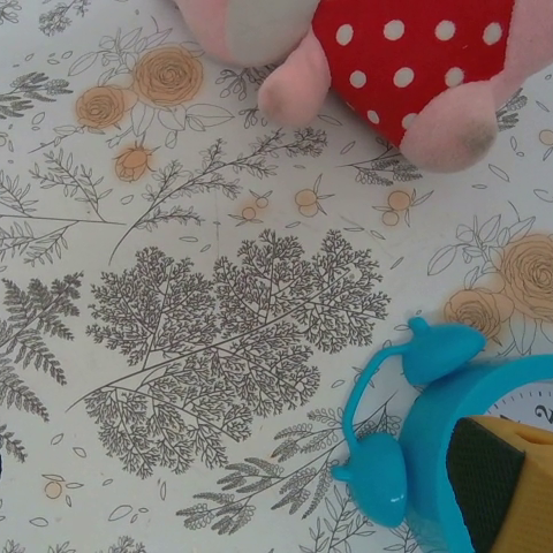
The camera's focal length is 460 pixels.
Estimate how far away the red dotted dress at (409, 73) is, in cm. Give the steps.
Physical size ≈ 7.0 cm
Edges: (331, 73), (498, 73)
Size in pixels = 498 - 331 = 167 px
Distance from the camera = focal length * physical size / size in pixels = 460 * 7.0 / 167 = 19.3 cm
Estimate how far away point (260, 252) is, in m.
0.228
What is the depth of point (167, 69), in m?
0.254
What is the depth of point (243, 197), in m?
0.235
